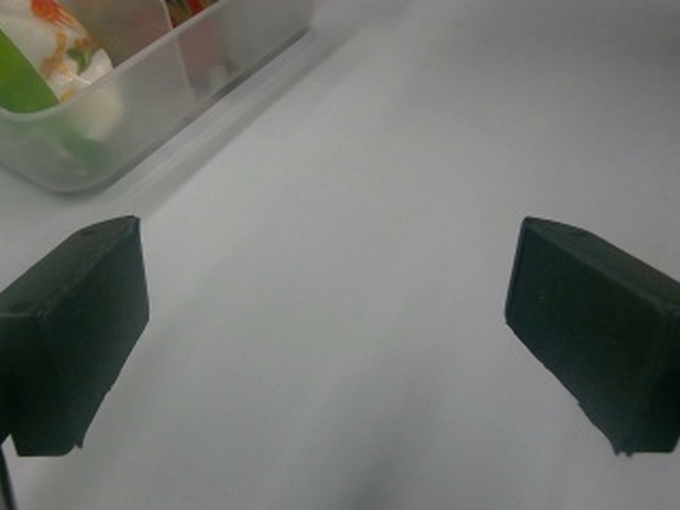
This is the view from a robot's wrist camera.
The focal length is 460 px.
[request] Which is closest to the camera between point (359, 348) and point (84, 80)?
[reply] Point (359, 348).
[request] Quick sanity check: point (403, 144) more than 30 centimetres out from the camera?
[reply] No.
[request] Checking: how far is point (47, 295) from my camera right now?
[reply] 6.6 centimetres.
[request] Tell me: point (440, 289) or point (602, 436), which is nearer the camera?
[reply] Point (602, 436).
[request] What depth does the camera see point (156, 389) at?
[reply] 15.3 centimetres.
